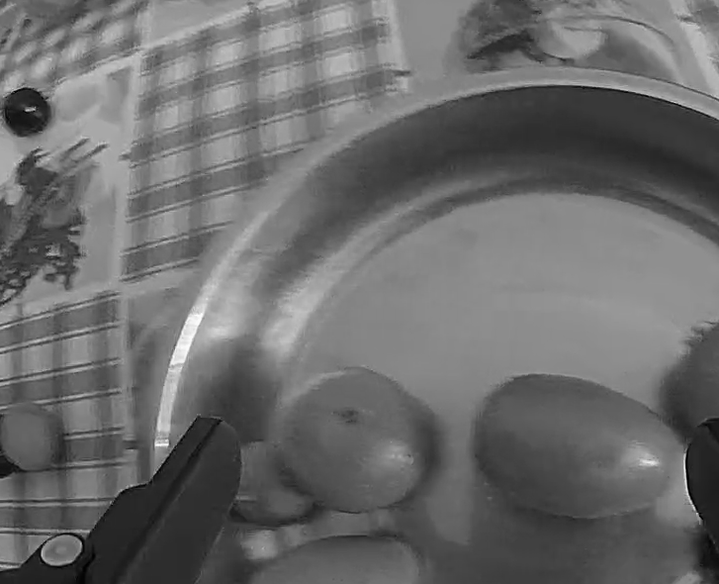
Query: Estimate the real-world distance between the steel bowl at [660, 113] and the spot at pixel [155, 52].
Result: Around 233 mm.
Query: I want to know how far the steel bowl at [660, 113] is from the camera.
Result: It's 163 mm away.
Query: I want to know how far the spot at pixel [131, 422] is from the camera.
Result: It's roughly 213 mm from the lens.
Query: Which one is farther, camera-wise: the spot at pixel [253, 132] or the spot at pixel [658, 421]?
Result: The spot at pixel [253, 132] lies farther out.
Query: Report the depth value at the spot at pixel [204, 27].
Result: Looks like 269 mm.
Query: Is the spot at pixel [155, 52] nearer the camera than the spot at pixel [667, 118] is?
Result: no
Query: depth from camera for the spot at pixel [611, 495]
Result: Approximately 137 mm.
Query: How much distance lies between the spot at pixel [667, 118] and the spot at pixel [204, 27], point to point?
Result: The distance is about 216 mm.
